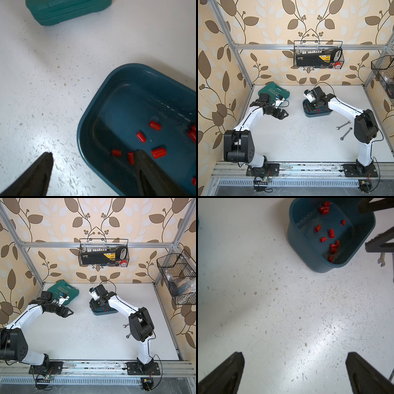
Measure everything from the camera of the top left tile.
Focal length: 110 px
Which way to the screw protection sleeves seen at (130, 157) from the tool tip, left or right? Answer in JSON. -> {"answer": "right"}
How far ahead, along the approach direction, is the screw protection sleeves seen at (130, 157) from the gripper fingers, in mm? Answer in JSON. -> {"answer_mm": 73}
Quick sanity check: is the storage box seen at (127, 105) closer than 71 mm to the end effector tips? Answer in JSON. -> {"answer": false}
